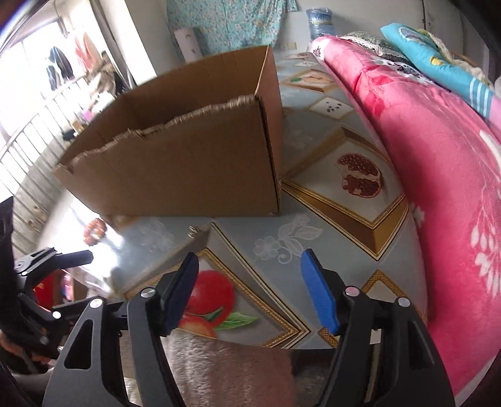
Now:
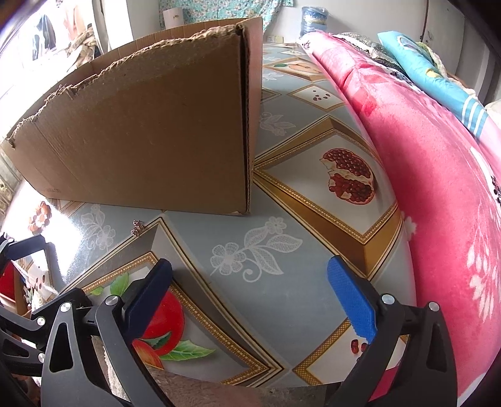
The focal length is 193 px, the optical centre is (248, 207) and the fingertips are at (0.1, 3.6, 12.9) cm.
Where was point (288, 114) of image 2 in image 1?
[306, 128]
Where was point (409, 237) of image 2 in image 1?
[419, 223]
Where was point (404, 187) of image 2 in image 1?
[411, 180]
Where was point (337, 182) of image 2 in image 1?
[349, 182]
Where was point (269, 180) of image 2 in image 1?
[294, 186]
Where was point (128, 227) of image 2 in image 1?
[186, 231]
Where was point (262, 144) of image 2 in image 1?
[286, 157]
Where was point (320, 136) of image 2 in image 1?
[334, 144]
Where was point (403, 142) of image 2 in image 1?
[409, 139]
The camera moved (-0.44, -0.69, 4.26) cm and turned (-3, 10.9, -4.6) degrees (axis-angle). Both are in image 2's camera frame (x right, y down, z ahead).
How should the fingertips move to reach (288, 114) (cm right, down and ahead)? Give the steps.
In image 1: (306, 128)
Lens distortion: too large to triangulate
Estimated depth ~ 20.0 cm
Right of the camera ~ 4.7 cm
Down from the camera ~ -10.7 cm
From the fingertips = (right, down, depth) - fingertips = (4.7, -10.7, 20.0) - (0.1, 3.6, 12.9) = (4.6, -14.3, 7.1) cm
Between the fingers? no
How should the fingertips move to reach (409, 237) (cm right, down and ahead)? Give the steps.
In image 1: (419, 223)
Lens distortion: too large to triangulate
Estimated depth ~ 14.3 cm
Right of the camera ~ 16.4 cm
Down from the camera ~ 3.0 cm
From the fingertips = (right, down, depth) - fingertips = (16.4, 3.0, 14.3) - (0.1, 3.6, 12.9) = (16.3, -0.6, 1.4) cm
Between the fingers? no
